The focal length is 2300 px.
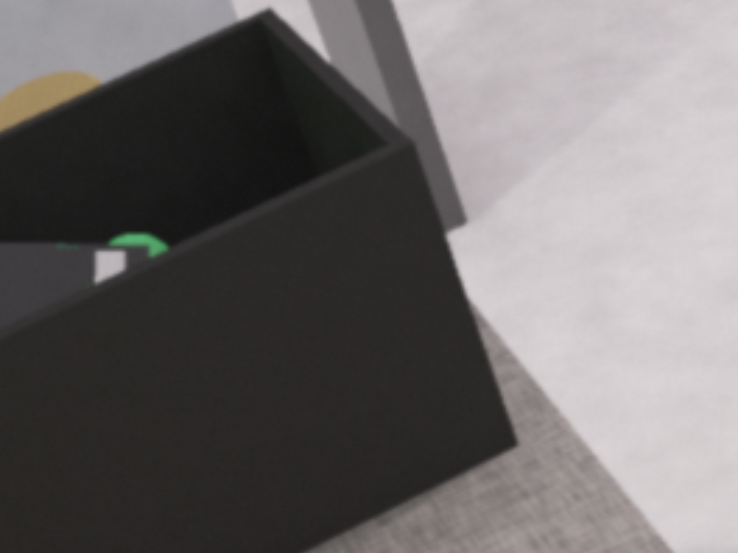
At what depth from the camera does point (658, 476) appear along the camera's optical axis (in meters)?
2.071

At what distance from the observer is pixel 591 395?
2202 mm

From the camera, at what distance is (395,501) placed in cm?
107.7

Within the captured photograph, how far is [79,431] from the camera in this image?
100.2cm

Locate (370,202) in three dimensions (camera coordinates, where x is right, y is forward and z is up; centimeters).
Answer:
(0.1, 100.8, 3.2)

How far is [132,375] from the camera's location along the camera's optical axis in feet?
3.282

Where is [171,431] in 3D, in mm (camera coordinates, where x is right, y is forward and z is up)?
(-87, 1019, -69)

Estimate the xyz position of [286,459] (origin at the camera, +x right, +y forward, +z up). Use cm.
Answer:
(-3.8, 104.6, -8.3)

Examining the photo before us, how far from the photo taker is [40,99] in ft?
4.313

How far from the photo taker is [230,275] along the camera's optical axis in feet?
3.272

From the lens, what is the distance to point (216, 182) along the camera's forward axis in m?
1.193

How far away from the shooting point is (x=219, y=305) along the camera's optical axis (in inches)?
39.44
